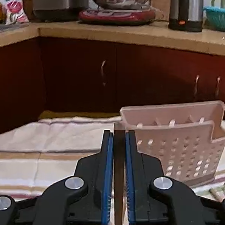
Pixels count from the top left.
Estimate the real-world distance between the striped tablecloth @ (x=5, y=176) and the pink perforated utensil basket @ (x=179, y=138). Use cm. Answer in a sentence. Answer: The striped tablecloth @ (x=5, y=176) and the pink perforated utensil basket @ (x=179, y=138) sit about 33.1 centimetres from each other.
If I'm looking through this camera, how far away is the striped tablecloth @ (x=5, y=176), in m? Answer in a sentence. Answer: The striped tablecloth @ (x=5, y=176) is at a depth of 0.415 metres.
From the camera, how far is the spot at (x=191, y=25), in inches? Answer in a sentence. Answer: The z-distance from the camera to the spot at (x=191, y=25) is 33.2 inches.
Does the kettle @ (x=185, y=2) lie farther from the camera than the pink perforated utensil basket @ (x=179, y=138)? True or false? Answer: True.
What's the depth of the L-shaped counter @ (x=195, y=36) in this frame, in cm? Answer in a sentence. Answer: In this image, the depth of the L-shaped counter @ (x=195, y=36) is roughly 77.4 centimetres.
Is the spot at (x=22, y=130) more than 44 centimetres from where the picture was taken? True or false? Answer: True.
